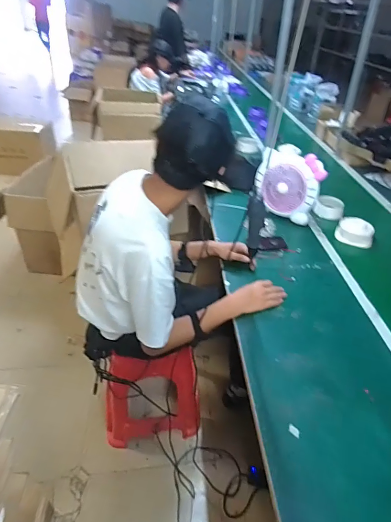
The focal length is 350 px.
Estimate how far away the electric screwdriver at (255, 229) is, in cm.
88.6
